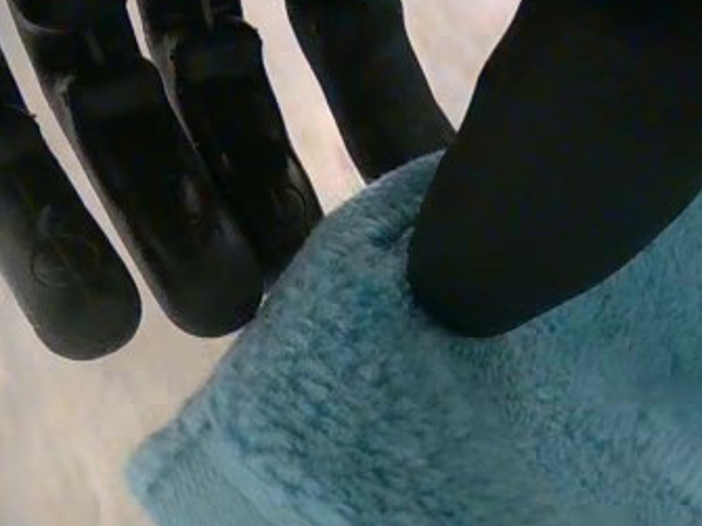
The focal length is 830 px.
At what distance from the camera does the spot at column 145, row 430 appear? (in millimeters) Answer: about 632 mm
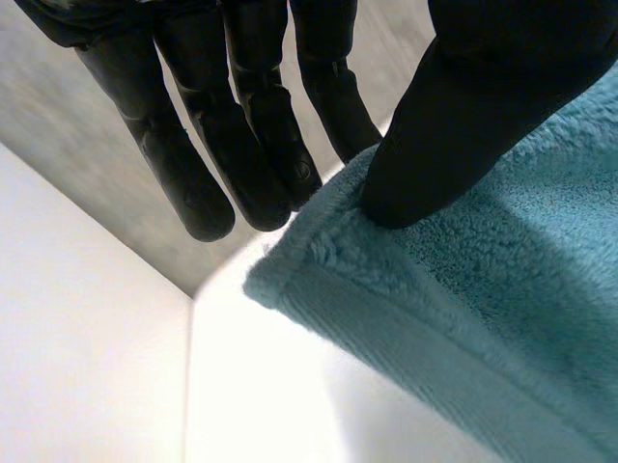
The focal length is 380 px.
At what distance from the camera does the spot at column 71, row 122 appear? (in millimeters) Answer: about 565 mm
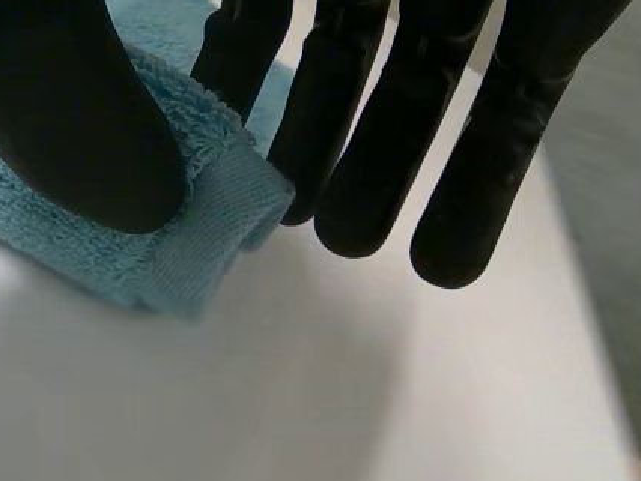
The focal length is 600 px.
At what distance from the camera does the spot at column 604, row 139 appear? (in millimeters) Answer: about 621 mm
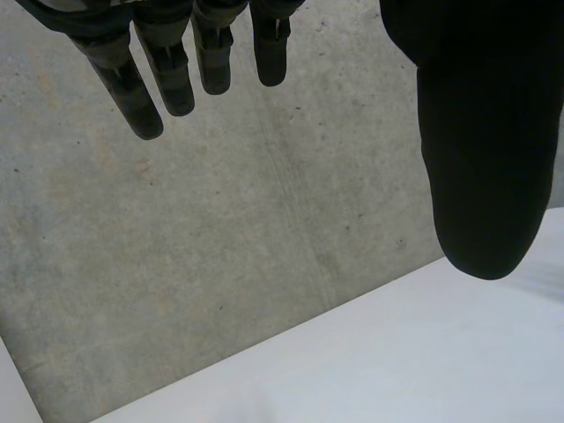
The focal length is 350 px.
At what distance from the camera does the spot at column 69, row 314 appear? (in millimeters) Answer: about 620 mm
